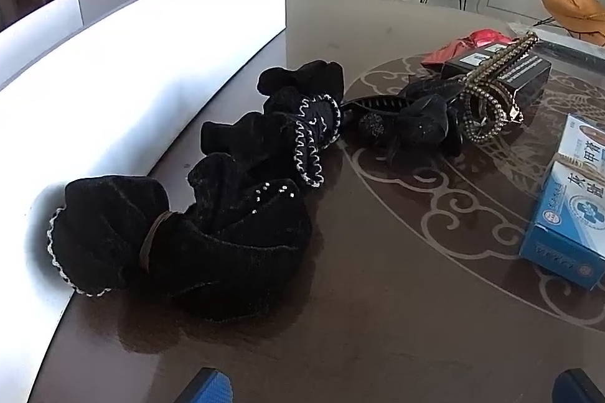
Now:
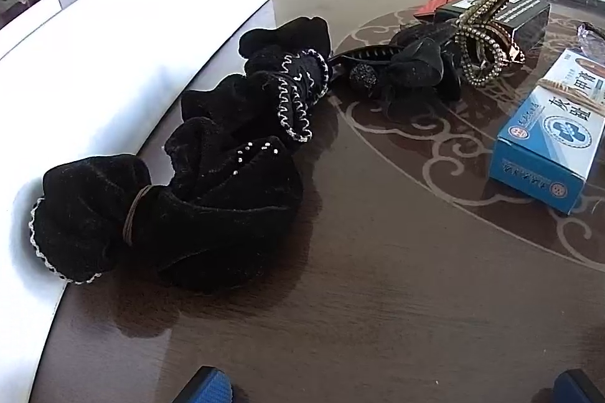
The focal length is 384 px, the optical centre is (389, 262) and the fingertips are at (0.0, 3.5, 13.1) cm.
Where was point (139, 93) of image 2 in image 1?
[154, 112]
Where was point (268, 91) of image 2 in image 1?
[285, 134]
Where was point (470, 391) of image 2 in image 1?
out of view
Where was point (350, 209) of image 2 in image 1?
[352, 252]
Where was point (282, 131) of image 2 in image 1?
[297, 175]
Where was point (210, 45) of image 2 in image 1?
[224, 71]
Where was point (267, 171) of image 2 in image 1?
[282, 213]
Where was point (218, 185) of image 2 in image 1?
[236, 222]
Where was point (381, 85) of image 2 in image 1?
[388, 135]
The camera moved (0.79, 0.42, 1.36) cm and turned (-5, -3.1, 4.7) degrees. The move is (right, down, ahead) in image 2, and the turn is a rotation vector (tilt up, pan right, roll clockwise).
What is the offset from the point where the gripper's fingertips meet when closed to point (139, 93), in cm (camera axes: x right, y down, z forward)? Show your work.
Match in image 1: (154, 112)
Lens distortion: too large to triangulate
Estimated depth ≈ 16.8 cm
Right of the camera ≈ -14.1 cm
Down from the camera ≈ -9.6 cm
Offset = (right, down, depth) - fingertips = (-14.1, -9.6, 16.8) - (0.0, 3.5, 13.1) = (-14.1, -13.1, 3.7) cm
Would closing now pinch that exact spot? no
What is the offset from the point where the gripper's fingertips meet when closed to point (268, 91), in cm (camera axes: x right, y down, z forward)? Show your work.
Match in image 1: (285, 134)
Lens distortion: too large to triangulate
Estimated depth ≈ 14.7 cm
Right of the camera ≈ -5.2 cm
Down from the camera ≈ -7.3 cm
Offset = (right, down, depth) - fingertips = (-5.2, -7.3, 14.7) - (0.0, 3.5, 13.1) = (-5.2, -10.8, 1.6) cm
Would closing now pinch that exact spot? no
